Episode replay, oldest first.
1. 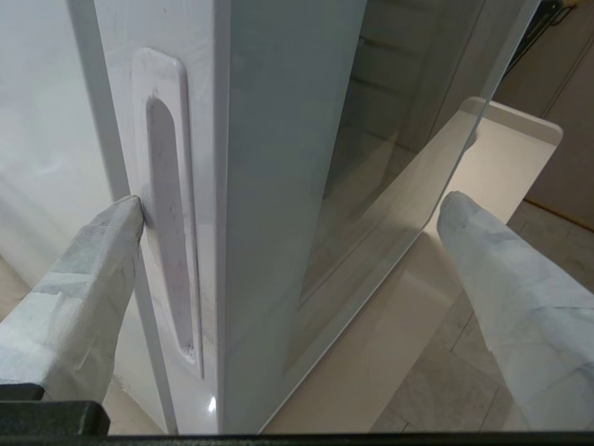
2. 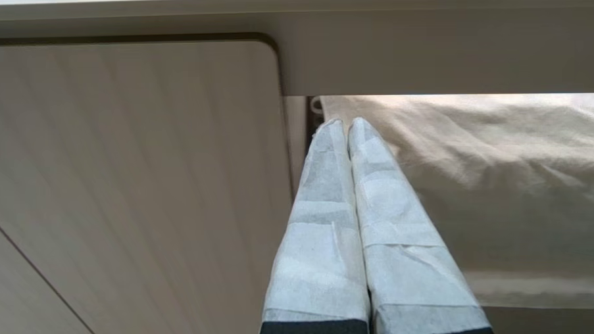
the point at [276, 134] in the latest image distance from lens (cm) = 45.1
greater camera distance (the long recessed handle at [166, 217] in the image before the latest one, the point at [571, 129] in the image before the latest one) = point at [571, 129] in the image before the latest one
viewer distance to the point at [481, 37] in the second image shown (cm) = 37.2
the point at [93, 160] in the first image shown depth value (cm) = 15.3
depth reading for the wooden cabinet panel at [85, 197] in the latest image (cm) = 54.2
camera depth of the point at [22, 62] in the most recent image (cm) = 40.5
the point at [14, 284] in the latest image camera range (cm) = 72.0
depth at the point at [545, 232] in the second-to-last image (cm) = 189.8
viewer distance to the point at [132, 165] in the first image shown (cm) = 14.4
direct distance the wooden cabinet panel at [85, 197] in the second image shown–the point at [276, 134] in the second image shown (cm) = 26.8
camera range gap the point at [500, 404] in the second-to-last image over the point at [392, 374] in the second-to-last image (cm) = 97.2
